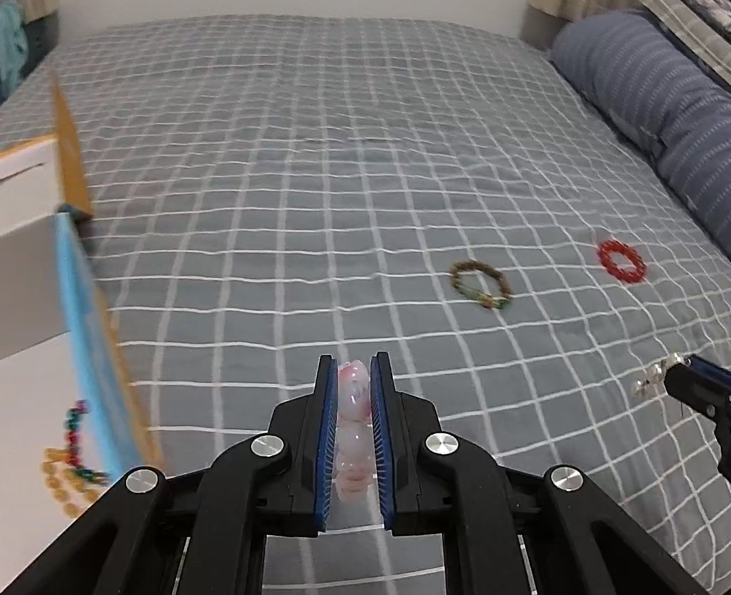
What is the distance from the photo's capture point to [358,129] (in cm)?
60.2

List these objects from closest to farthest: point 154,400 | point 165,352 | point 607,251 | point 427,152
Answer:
1. point 154,400
2. point 165,352
3. point 607,251
4. point 427,152

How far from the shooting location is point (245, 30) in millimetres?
824

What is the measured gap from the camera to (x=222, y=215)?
0.420 m

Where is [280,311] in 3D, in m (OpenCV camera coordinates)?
(-0.073, 0.013, 0.342)

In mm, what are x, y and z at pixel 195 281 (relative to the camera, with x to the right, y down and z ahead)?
(-157, -13, 350)

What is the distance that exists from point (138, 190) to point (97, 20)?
0.912m

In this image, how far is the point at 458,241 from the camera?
1.429ft

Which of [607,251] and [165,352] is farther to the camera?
[607,251]

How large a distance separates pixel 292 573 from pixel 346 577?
3.4 cm

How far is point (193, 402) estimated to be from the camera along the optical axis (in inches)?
10.68

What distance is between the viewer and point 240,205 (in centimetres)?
43.6

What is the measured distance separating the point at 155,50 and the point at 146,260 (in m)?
0.736

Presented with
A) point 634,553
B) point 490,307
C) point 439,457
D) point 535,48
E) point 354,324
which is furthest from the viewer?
point 535,48

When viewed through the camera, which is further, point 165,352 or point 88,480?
point 165,352

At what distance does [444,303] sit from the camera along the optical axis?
36.7cm

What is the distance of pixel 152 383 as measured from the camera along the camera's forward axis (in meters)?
0.275

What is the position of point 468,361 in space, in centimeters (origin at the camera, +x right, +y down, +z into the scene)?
(8.5, 5.4, 32.4)

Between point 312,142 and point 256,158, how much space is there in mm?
93

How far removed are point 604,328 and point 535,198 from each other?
23.7 centimetres

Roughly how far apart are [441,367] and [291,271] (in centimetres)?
16.4

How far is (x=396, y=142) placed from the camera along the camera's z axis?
58.8 centimetres

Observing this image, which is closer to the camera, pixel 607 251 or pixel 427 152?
pixel 607 251
